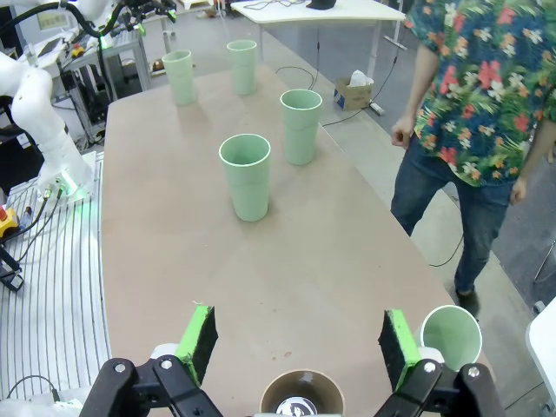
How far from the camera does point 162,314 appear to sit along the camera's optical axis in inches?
19.71

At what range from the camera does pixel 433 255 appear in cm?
161.1

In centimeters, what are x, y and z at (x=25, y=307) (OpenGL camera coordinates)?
(-68.9, -24.0, -62.9)

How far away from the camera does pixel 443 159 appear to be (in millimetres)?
812

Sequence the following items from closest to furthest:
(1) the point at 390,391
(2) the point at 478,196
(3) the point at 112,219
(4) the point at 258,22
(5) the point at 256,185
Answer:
(1) the point at 390,391 → (5) the point at 256,185 → (3) the point at 112,219 → (2) the point at 478,196 → (4) the point at 258,22

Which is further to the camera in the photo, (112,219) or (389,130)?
(389,130)

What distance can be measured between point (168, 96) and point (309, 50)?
9.756ft

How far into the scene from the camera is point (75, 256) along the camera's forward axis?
28.94 inches

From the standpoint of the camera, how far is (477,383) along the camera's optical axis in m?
0.072

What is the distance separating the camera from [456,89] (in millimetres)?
647

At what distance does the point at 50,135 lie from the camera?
2.355 feet

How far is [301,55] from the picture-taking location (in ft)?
10.733

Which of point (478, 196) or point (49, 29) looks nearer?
point (478, 196)

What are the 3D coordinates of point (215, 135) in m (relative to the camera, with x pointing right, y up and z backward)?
(-0.167, 0.225, -0.806)

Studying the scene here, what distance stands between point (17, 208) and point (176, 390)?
1.189 meters

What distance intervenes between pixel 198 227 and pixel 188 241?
39mm

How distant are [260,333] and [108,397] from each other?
43.9 cm

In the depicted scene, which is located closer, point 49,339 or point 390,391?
point 390,391

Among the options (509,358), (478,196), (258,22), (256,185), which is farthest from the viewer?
(258,22)

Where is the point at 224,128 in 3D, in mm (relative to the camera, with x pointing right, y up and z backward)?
(-148, 253, -827)

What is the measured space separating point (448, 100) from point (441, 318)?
1.960ft

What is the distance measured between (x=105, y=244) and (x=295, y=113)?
481mm

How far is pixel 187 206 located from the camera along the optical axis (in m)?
0.652
